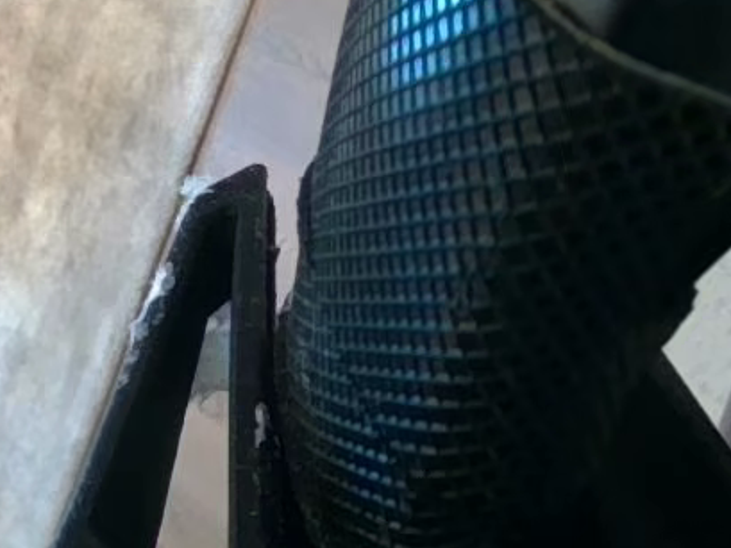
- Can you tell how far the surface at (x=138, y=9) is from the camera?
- 190.5 cm
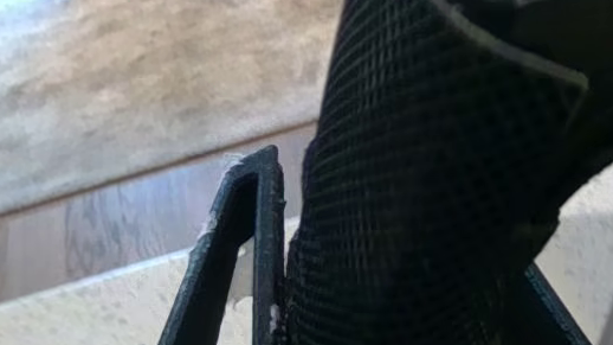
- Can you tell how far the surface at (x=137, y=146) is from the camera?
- 181.8 cm
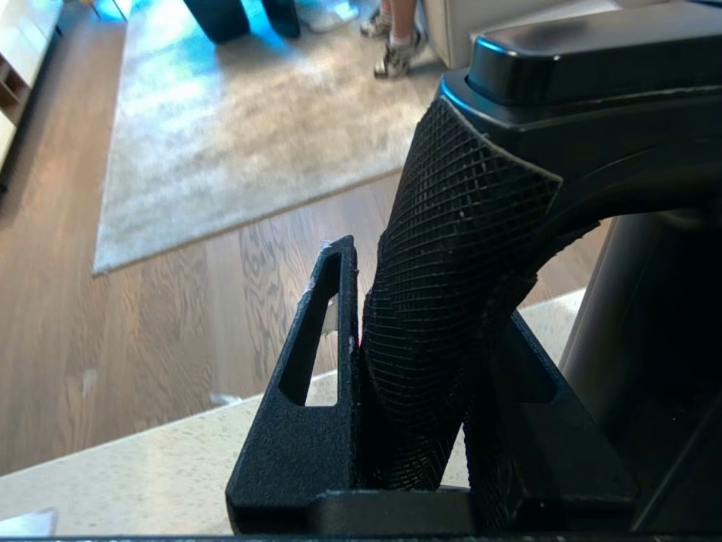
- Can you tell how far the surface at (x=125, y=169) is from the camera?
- 222.6 cm
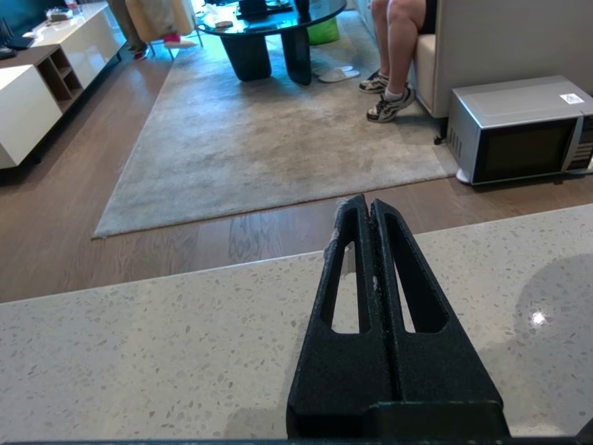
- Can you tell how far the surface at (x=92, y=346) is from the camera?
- 24.6 cm
